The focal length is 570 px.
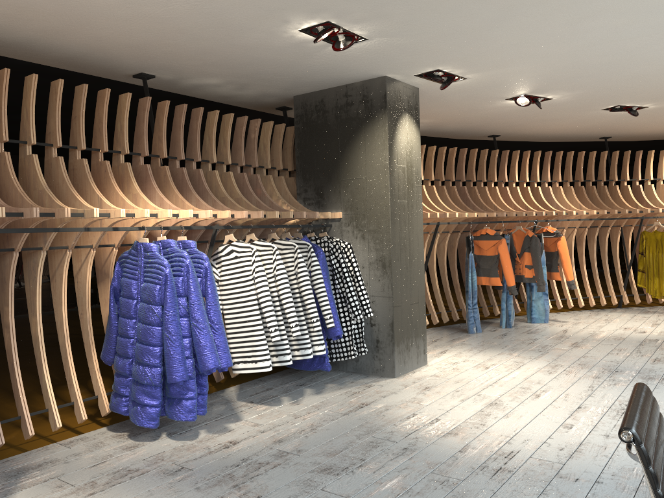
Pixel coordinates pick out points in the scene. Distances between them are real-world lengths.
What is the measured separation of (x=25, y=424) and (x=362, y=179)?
132 inches

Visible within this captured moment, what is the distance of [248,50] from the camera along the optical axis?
4.43m

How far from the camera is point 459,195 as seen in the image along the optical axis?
838 centimetres

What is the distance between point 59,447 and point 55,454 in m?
0.15

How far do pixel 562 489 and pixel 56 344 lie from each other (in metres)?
6.76

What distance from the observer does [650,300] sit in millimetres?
9059

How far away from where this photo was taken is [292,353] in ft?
15.9

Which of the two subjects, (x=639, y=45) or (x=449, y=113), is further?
(x=449, y=113)

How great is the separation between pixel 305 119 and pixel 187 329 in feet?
9.15

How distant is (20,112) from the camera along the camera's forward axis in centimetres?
682

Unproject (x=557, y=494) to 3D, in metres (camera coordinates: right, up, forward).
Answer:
(1.14, -1.29, 2.90)

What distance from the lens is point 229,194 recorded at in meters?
5.43

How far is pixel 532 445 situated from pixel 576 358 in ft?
8.52

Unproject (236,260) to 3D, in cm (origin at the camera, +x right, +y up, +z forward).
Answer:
(-75, -17, 450)

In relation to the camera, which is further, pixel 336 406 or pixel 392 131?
pixel 392 131

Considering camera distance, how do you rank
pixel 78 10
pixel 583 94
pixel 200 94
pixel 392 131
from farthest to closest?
pixel 583 94
pixel 200 94
pixel 392 131
pixel 78 10

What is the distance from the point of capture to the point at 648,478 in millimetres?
1369

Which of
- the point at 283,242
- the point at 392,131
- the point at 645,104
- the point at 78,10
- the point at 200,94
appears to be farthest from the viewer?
the point at 645,104

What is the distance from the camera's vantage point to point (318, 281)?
4857mm

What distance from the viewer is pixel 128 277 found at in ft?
13.1

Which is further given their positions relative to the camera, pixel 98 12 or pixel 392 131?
pixel 392 131

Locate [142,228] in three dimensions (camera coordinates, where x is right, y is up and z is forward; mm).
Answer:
(-1298, 72, 3936)

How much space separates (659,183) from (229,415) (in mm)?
8207
